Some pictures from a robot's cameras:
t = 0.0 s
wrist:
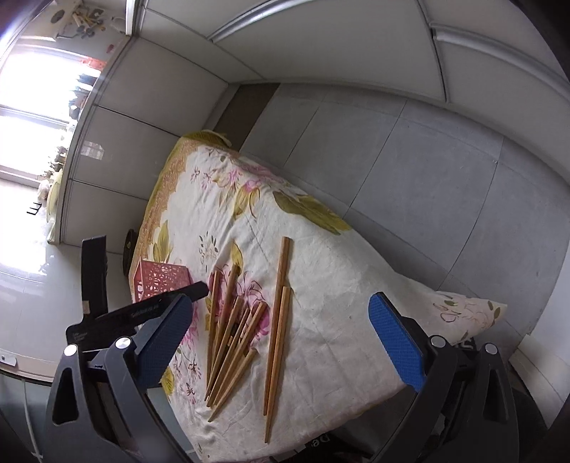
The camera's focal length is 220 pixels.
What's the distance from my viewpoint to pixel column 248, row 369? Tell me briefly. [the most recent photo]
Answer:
About 0.254 metres.
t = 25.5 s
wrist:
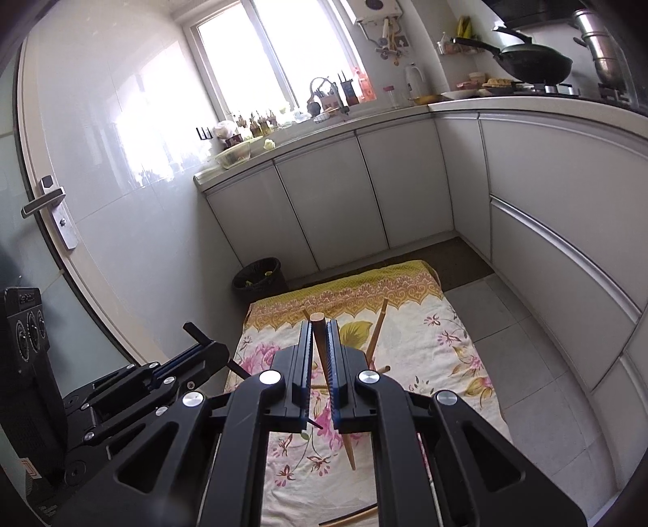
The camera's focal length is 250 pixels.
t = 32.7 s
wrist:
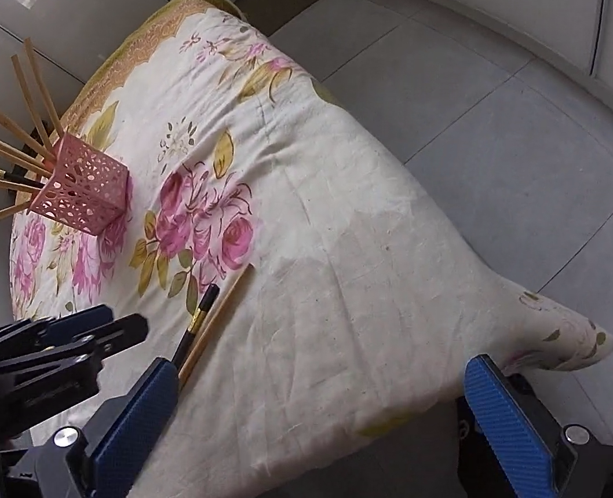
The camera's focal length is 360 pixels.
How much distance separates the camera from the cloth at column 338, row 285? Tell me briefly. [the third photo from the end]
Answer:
Roughly 0.196 metres from the viewpoint.
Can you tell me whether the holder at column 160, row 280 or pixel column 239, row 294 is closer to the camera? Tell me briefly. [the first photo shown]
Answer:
Pixel column 239, row 294, by the look of it.
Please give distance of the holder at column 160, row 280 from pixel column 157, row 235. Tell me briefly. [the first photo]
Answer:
Estimated: 0.263 metres.
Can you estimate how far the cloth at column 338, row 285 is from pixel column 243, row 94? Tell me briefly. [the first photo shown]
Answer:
The distance is about 1.223 metres.
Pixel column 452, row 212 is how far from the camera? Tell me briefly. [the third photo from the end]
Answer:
Maybe 0.372 metres.
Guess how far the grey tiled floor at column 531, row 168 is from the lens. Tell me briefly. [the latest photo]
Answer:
The depth is 0.469 metres.
